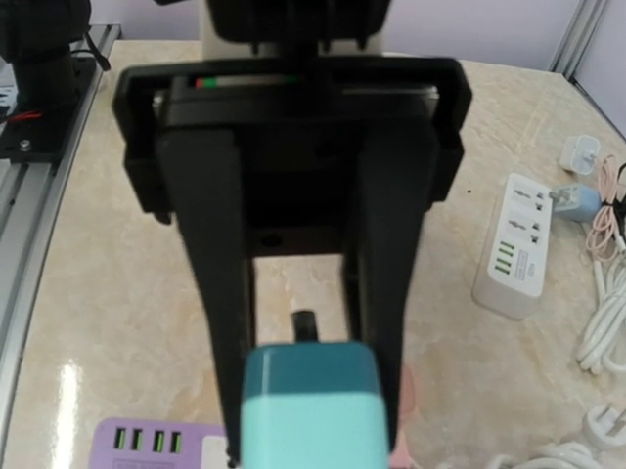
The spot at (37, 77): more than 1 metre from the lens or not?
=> no
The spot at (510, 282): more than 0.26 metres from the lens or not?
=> yes
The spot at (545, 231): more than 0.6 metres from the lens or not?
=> no
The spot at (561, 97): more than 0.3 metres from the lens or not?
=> yes
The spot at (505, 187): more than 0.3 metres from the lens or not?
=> yes
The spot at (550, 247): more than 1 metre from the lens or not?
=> no
